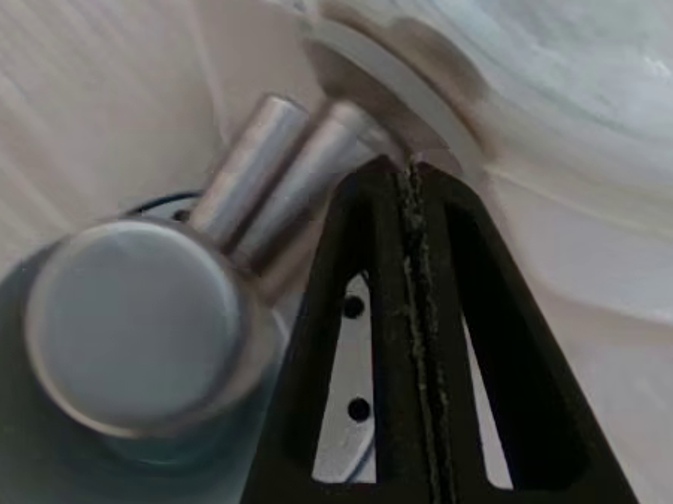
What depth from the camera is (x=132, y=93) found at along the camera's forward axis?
0.381 meters

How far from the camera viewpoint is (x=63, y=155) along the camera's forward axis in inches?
14.86

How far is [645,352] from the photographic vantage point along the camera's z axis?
379mm

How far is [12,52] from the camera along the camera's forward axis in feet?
1.244

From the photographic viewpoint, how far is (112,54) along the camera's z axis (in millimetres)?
382

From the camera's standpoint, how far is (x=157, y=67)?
0.382 metres

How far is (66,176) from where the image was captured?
377 millimetres

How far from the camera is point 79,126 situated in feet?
1.242
